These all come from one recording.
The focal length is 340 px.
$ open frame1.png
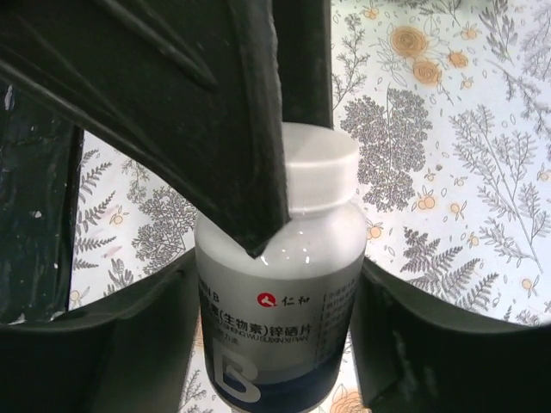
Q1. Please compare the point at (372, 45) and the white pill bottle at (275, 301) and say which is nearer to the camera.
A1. The white pill bottle at (275, 301).

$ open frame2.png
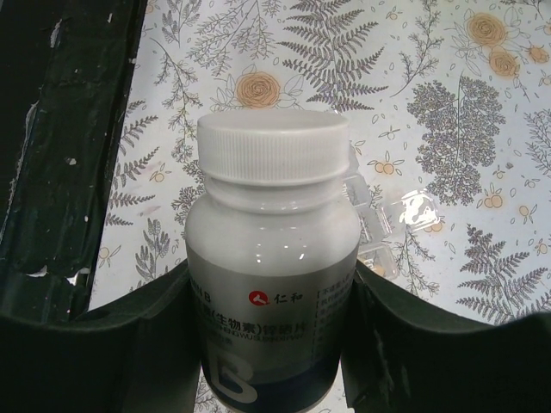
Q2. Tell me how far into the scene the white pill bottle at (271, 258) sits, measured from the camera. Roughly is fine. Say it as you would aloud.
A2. Three inches.

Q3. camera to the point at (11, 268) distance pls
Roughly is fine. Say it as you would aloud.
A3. Ten inches.

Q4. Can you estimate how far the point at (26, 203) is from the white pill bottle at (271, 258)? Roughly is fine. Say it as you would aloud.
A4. Eleven inches.

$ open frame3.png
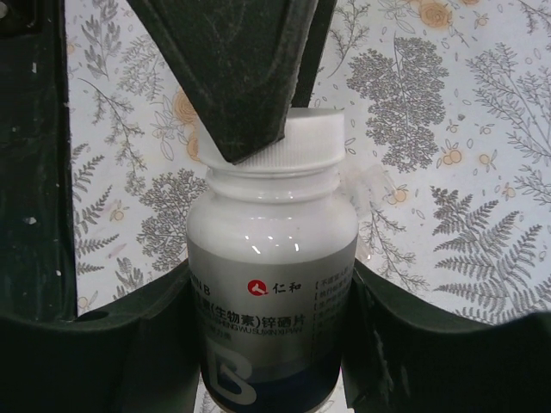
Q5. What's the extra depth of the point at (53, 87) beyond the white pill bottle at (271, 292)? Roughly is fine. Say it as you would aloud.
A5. Nine inches.

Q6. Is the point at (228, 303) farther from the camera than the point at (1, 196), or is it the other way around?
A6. The point at (1, 196).

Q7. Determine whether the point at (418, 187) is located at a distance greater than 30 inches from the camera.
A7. No.

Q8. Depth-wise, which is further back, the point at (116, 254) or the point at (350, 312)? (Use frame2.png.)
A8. The point at (116, 254).

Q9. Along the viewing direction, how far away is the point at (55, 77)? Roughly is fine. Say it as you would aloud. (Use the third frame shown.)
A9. Twelve inches.

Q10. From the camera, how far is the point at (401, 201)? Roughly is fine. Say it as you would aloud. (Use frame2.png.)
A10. Eleven inches.

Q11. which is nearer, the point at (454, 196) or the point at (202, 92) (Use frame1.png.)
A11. The point at (202, 92).

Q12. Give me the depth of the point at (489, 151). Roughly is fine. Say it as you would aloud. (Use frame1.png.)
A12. Thirteen inches.

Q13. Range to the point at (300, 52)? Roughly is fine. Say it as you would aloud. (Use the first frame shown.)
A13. Four inches.

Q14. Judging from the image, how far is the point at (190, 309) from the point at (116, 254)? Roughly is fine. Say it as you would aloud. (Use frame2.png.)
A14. Seven inches.

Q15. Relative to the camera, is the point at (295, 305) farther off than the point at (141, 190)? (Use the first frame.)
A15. No.

